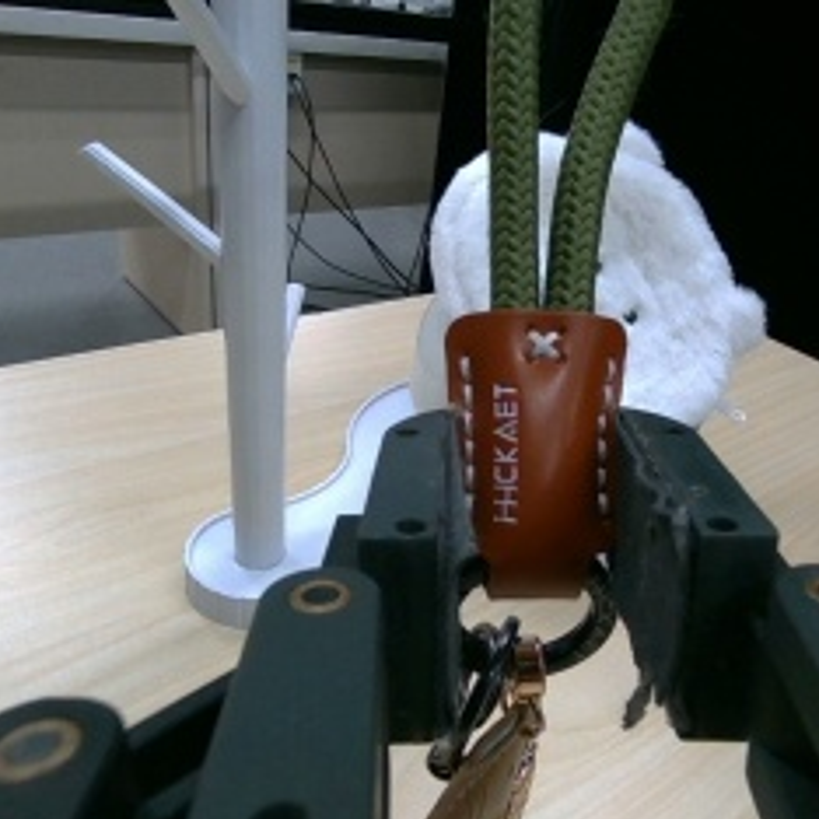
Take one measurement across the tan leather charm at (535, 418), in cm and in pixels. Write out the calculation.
Actual size ≈ 3.8 cm
Edge pixels: (535, 313), (535, 596)
Size in the image = 596 - 313 = 283 px
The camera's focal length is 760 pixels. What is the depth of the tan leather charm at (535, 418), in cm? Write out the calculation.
Depth = focal length · actual size / size in the image = 760 · 3.8 / 283 = 10.2 cm
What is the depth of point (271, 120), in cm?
21.3
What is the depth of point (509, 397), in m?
0.100
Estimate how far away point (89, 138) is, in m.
1.332
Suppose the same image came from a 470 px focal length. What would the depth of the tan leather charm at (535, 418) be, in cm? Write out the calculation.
Depth = focal length · actual size / size in the image = 470 · 3.8 / 283 = 6.3 cm
